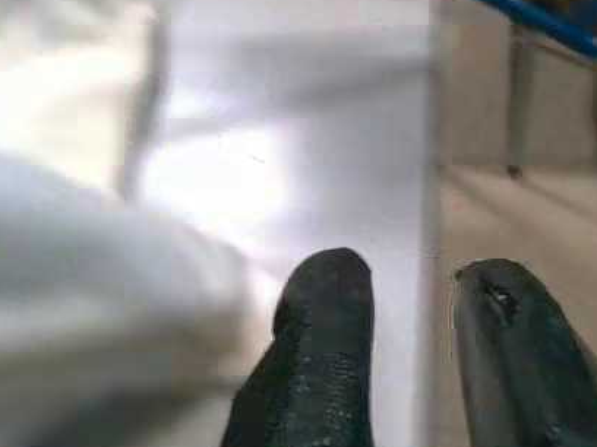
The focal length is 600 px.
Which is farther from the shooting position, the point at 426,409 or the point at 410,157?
the point at 410,157

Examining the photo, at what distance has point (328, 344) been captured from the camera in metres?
0.070

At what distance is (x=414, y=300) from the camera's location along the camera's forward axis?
0.545ft

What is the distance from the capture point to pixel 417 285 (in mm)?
169

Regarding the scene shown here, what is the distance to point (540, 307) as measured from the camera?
0.236 feet

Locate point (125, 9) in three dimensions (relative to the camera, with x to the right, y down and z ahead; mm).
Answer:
(-77, -96, 279)

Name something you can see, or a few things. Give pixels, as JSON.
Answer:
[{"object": "white cloth", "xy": [24, 281]}]

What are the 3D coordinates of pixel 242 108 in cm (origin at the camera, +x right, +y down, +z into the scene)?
(-2.1, -4.5, 23.7)

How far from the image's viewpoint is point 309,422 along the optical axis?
0.060 m

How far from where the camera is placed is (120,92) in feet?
0.795

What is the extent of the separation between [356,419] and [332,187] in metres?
0.143

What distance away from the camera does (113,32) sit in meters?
0.269

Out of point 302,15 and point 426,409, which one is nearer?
point 426,409

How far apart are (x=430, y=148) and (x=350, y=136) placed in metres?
0.030

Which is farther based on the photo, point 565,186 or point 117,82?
point 565,186

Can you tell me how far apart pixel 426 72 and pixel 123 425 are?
0.537 ft

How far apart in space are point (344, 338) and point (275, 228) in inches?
4.89

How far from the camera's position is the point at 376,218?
189 mm
